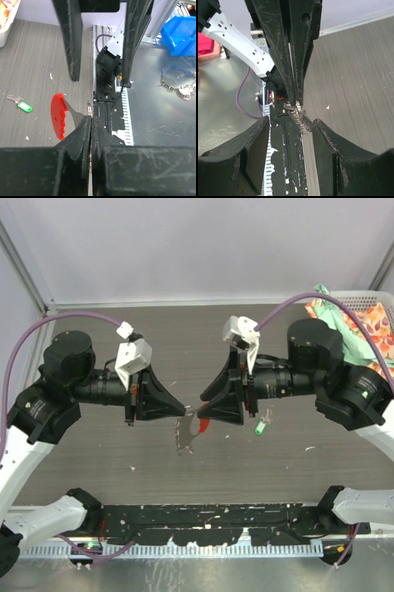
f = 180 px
Input: Could you tell me how far to the left or right the green-tagged key located at (22, 106) is from the fingers? No need to be exact.
Output: 22 centimetres to the left
Input: Camera distance of the green-tagged key located at (22, 106)? No need to be exact.
Output: About 54 centimetres
